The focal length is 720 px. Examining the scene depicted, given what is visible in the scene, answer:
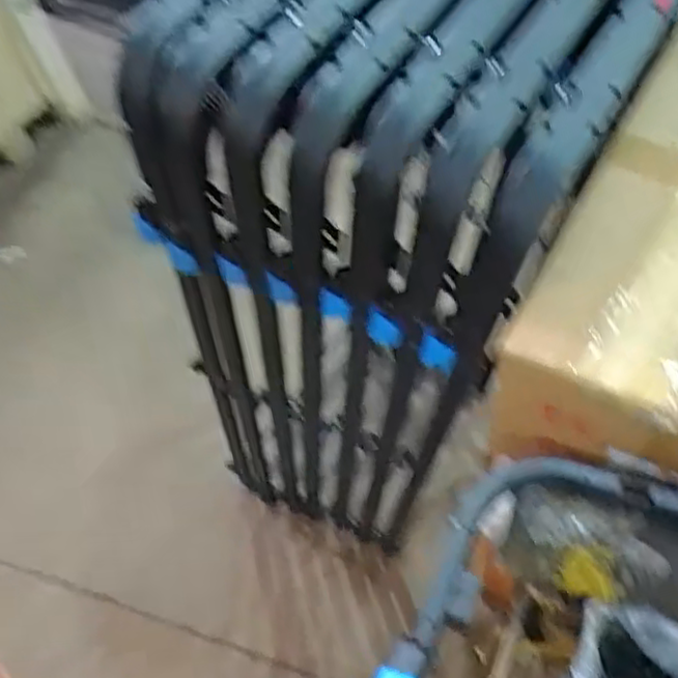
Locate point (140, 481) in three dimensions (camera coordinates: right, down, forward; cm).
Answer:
(-45.7, 34.2, 176.0)

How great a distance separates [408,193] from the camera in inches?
26.68

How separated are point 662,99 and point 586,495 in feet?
1.496

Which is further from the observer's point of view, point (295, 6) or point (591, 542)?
point (295, 6)

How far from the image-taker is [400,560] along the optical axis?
4.639 feet

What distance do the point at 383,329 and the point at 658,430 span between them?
1.039 feet

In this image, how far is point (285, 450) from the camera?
1.535 meters

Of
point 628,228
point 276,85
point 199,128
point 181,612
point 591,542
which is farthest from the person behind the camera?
point 181,612

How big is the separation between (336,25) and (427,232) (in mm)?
194

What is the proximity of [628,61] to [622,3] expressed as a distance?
5.2 cm

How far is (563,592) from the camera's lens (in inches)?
23.70

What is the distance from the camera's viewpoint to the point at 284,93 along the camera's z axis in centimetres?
72.6

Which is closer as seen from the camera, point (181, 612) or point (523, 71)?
point (523, 71)

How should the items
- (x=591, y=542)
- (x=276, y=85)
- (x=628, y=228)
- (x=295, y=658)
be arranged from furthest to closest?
(x=295, y=658), (x=276, y=85), (x=628, y=228), (x=591, y=542)

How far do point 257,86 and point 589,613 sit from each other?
569 millimetres

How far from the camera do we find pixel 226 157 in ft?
2.630

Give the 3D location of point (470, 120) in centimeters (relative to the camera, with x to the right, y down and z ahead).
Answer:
(11.4, -18.2, 63.8)

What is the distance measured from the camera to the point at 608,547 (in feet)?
1.848

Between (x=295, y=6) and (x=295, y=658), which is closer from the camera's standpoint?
(x=295, y=6)

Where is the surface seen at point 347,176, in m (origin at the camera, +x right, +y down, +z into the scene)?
(0.012, -0.145, 0.702)

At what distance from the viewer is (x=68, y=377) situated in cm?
202.5

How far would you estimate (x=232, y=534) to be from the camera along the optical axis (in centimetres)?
157.9

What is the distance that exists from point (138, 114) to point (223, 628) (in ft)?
3.548
